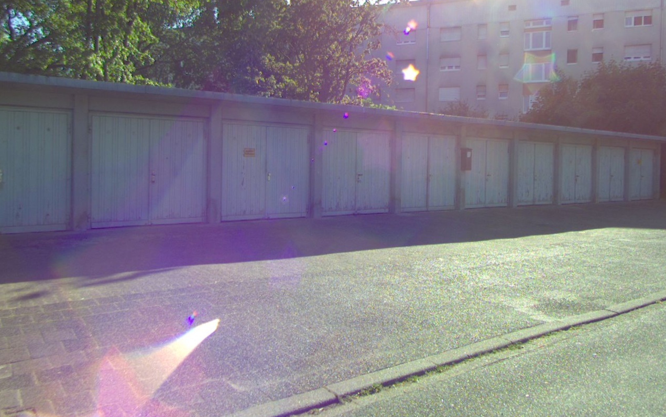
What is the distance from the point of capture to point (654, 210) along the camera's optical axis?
18.6 m

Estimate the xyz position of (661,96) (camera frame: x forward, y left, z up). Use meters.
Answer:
(24.85, -15.19, 5.05)

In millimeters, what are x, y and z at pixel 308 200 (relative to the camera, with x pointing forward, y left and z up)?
(13270, 634, 220)

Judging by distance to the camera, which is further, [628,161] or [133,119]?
[628,161]

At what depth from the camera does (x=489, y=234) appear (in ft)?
37.4

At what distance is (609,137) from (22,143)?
21550 mm

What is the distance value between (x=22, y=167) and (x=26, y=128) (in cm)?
70

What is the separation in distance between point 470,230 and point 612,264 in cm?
373

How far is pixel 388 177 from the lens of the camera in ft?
48.9

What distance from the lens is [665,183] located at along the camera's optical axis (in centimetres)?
2562

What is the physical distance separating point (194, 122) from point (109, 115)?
1.83 metres

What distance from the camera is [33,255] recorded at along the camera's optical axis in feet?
23.8

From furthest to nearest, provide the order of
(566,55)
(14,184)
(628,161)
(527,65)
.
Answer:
(527,65) → (566,55) → (628,161) → (14,184)

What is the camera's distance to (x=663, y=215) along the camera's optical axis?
16863 millimetres

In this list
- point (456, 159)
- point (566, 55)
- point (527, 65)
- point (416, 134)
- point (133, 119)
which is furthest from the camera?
point (527, 65)

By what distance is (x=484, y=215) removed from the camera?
15.1 m

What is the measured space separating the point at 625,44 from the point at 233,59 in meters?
32.3

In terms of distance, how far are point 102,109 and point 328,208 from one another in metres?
6.10

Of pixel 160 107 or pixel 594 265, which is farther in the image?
pixel 160 107

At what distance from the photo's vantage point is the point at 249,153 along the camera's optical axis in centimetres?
1213

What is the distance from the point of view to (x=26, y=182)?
9.35 meters

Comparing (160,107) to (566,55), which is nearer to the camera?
(160,107)

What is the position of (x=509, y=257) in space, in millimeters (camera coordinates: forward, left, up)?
(8639, -2822, -746)
